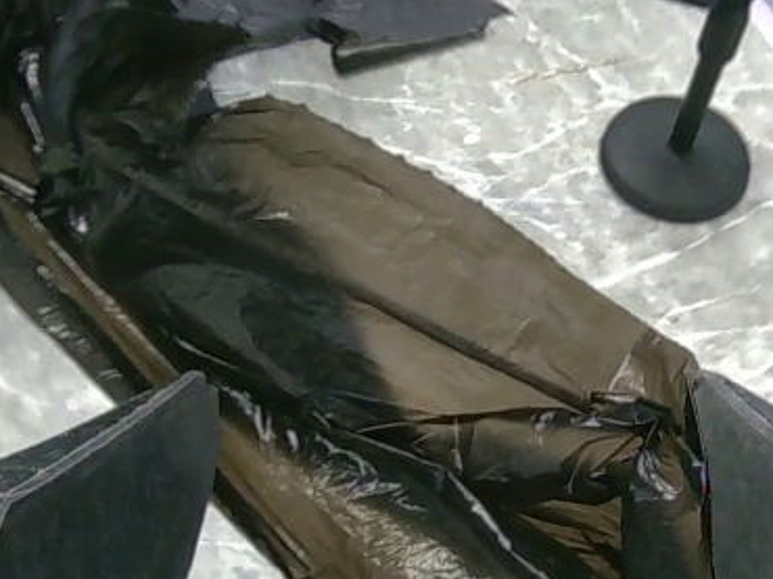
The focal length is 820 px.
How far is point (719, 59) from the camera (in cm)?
50.8
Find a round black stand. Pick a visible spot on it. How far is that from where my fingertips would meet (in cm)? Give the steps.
Where the fingertips would meet: pixel (450, 396), depth ≈ 14.9 cm
Round black stand: pixel (698, 182), depth ≈ 58.4 cm
Forward = object depth − fingertip depth = 58.4 − 14.9 = 43.5 cm
Right of the fingertips ≈ 16.1 cm
Down from the fingertips ≈ -9.8 cm
Distance = √(forward² + right² + down²) = √(43.5² + 16.1² + (-9.8)²) = 47.4 cm
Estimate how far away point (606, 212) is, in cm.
58.4
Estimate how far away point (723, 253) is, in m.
0.571
